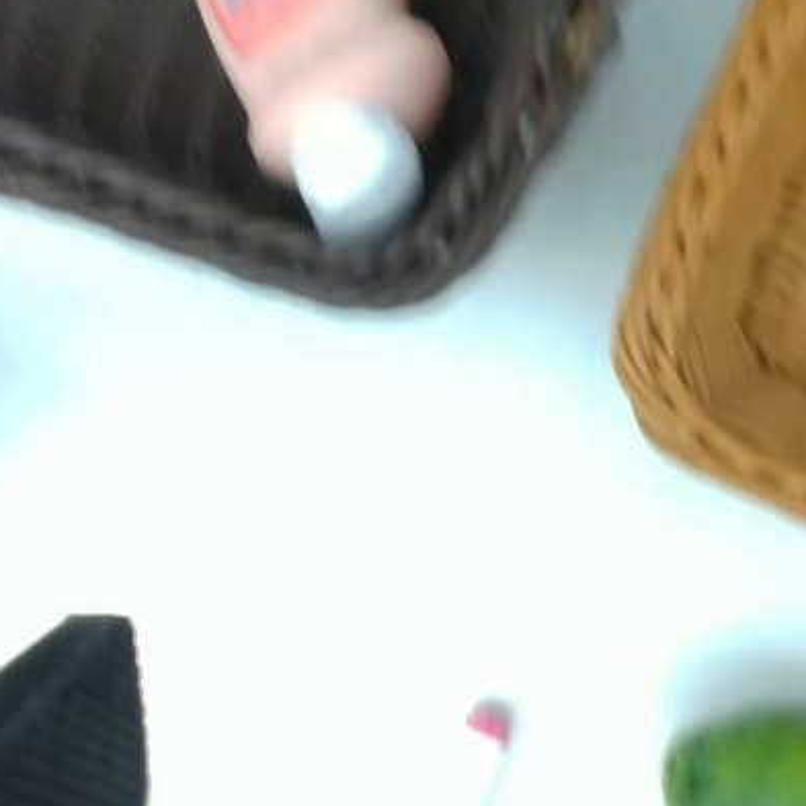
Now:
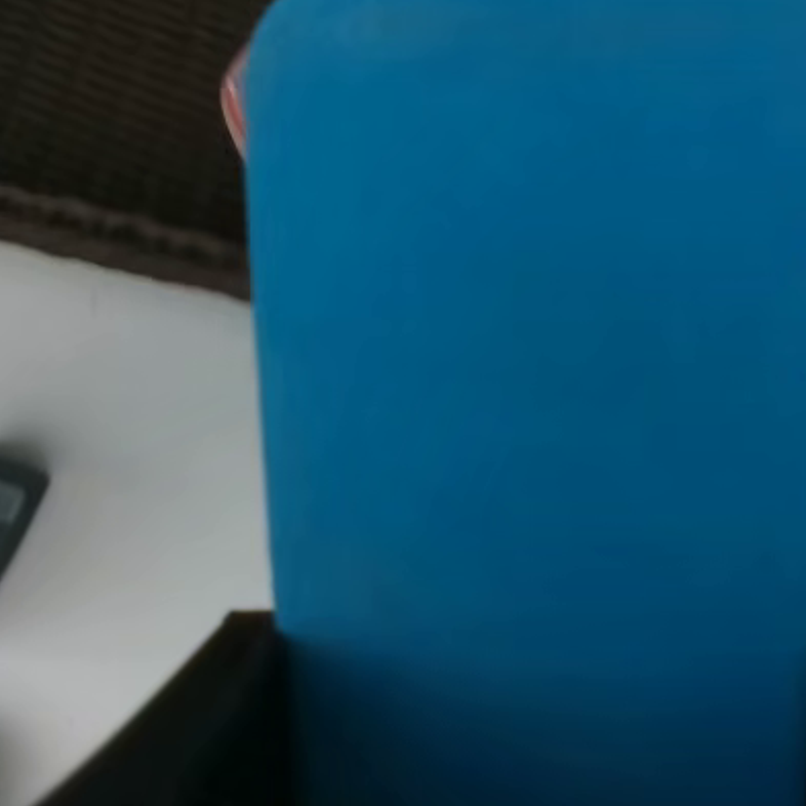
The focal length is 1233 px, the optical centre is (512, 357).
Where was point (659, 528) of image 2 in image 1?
out of view
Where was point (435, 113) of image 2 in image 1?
out of view
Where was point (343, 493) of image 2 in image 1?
out of view
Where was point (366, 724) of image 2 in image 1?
out of view
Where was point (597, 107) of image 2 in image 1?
out of view
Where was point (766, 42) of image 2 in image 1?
out of view
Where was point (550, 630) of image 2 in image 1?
out of view
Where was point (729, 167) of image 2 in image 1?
out of view
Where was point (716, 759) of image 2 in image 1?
out of view
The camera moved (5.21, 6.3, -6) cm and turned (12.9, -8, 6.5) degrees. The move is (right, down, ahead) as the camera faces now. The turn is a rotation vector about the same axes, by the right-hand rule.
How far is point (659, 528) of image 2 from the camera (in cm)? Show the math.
In image 1: out of view, so can't triangulate
Depth by eye: about 10.3 cm
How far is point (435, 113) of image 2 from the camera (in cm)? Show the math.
In image 1: out of view, so can't triangulate
Depth by eye: about 9.3 cm
